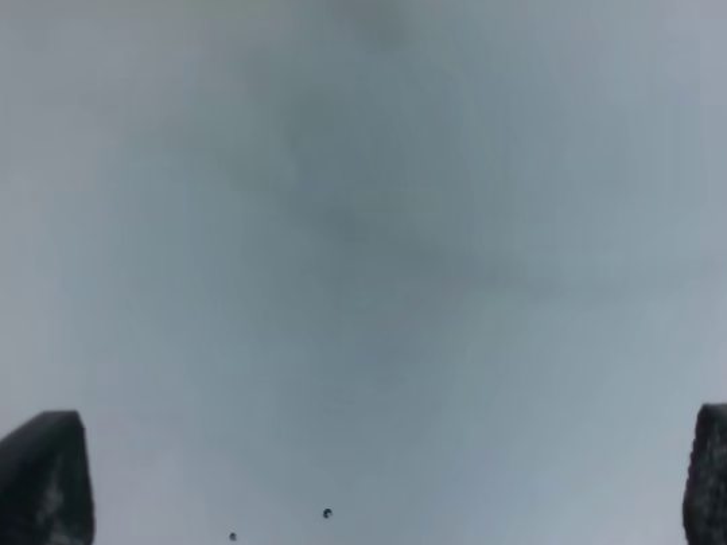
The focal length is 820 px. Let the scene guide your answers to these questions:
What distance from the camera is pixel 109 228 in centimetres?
25.6

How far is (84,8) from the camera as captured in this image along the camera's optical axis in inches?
9.82

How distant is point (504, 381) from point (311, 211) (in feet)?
0.27

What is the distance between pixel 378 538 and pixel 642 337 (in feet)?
0.35

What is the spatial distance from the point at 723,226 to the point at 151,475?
19.8 cm

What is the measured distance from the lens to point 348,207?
0.846ft

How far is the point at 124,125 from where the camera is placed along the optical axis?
25.3 centimetres

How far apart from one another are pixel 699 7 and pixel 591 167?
59 mm

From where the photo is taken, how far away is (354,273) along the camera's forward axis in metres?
0.26

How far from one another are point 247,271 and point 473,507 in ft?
0.35

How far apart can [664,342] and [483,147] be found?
8.5cm

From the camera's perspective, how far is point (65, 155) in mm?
253

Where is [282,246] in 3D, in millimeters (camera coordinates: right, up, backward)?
(-26, 8, -258)

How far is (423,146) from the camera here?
257mm

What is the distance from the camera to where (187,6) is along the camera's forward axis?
25.0cm

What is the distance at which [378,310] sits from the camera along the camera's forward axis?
261mm

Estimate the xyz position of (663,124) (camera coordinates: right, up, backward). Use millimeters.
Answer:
(94, 47, -259)

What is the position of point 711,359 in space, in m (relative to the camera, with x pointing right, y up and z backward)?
(0.111, -0.028, -0.266)
